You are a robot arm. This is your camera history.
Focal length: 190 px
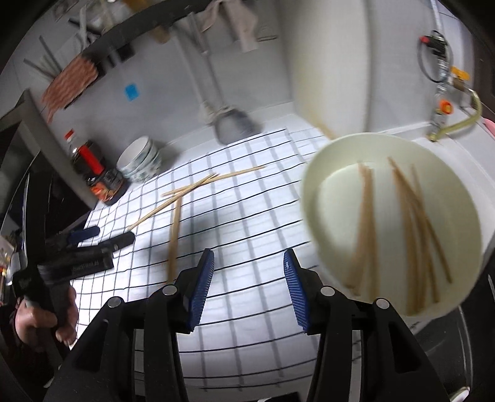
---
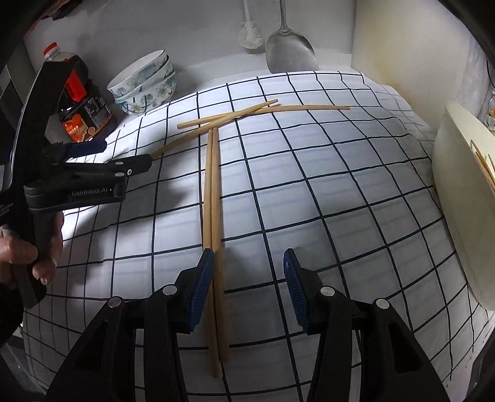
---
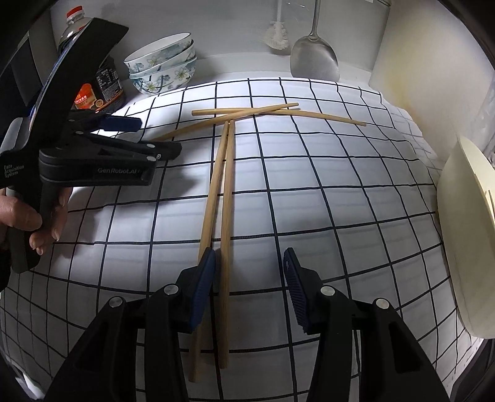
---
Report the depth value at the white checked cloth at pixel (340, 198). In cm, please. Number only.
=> 15.3
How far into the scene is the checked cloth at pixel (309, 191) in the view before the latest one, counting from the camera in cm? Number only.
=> 15.6
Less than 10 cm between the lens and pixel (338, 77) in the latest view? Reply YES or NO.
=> NO
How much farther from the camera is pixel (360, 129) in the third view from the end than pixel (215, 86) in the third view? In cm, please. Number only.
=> 5.0
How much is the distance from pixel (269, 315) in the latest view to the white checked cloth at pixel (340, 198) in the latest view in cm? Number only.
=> 11.3
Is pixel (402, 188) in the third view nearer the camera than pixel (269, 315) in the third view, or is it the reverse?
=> pixel (269, 315) in the third view
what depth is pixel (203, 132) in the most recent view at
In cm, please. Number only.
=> 19.9
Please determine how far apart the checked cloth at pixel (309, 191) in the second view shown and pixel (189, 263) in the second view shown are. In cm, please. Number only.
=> 11.4
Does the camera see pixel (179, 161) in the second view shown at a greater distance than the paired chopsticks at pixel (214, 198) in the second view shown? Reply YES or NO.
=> YES
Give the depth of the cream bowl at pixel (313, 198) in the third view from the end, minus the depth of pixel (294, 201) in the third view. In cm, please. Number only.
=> 11.7
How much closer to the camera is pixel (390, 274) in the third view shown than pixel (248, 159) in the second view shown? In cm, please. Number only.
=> 6.6
